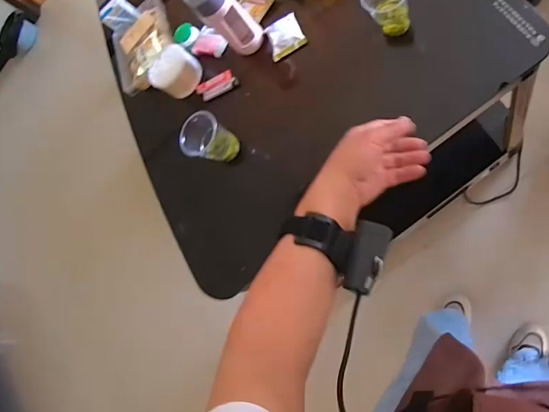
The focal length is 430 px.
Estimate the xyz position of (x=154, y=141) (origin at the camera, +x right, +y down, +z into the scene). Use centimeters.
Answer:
(-26.4, -13.3, 89.1)

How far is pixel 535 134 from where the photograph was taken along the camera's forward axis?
1.065 metres

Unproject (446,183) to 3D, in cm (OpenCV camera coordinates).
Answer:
(47.5, -6.1, 112.2)

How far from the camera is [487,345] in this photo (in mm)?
1001

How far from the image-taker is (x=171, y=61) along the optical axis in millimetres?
834

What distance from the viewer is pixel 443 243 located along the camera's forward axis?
1.113 m

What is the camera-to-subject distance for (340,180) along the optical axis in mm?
432

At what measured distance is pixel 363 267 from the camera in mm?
394

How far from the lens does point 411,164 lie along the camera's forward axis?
498 millimetres

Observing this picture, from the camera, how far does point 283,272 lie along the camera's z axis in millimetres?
386

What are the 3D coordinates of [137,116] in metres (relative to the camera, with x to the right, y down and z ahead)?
(-0.318, -0.191, 0.917)

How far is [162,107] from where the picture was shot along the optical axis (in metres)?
0.893
